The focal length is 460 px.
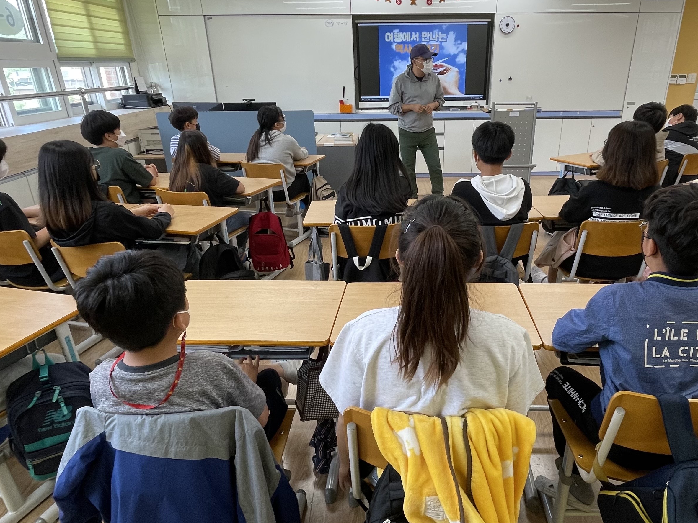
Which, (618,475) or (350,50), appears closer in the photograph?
(618,475)

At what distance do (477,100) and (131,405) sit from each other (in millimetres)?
6033

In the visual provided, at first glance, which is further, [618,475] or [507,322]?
[618,475]

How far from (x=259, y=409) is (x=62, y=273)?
1.92 metres

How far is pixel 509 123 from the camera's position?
5.24m

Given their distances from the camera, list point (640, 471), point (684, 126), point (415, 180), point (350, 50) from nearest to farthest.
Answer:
point (640, 471) → point (684, 126) → point (415, 180) → point (350, 50)

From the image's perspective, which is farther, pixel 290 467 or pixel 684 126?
pixel 684 126

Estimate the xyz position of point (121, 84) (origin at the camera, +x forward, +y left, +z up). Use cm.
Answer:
(618, 278, 220)

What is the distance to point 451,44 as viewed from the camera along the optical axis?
5.86 meters

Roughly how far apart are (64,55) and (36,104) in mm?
612

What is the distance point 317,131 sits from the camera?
6.31m

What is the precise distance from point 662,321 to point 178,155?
3067 millimetres

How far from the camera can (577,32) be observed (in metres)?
5.64

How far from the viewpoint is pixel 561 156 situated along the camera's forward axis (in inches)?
196

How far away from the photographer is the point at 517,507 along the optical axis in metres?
0.97

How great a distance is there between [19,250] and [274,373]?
1666 mm

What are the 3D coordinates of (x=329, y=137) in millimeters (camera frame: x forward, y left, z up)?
(5300, 181, 1383)

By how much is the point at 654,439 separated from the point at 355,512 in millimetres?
1023

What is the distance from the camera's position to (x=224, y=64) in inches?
243

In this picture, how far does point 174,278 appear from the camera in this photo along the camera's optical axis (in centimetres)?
107

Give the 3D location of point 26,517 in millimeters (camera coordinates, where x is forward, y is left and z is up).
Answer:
(1740, 1114, -901)

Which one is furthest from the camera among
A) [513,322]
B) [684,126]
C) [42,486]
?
[684,126]

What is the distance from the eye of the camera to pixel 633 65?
5.74 meters
